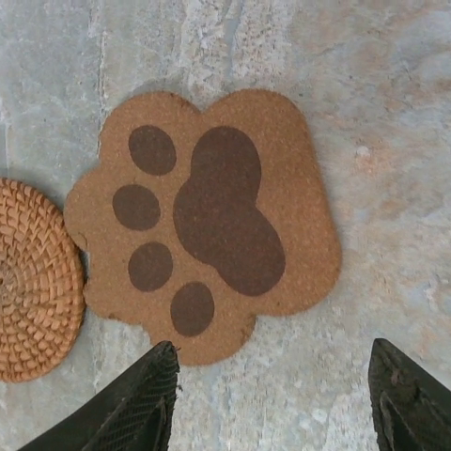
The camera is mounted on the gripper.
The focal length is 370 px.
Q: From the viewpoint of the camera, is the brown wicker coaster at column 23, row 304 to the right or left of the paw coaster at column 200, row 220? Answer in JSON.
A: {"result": "left"}
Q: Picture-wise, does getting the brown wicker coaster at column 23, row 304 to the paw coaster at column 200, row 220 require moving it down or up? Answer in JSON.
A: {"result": "up"}
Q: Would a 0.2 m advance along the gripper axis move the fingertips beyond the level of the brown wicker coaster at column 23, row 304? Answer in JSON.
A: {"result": true}
